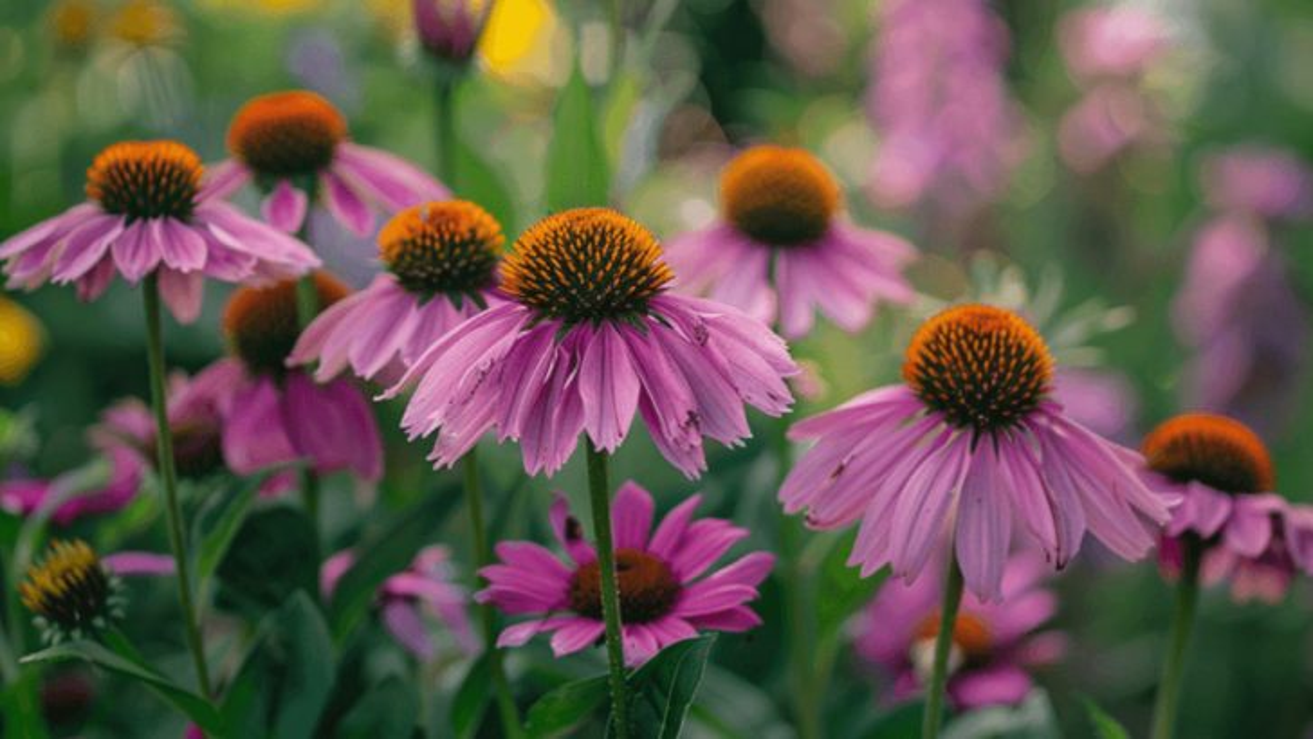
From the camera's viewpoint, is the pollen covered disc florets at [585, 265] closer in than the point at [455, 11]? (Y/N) Y
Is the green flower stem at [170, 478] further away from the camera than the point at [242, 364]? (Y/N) N
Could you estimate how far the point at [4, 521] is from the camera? 0.559 m
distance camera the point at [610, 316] 0.452 m
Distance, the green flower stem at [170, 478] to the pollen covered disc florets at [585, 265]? 0.112 m
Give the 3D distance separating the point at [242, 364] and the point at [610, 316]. 0.160 m
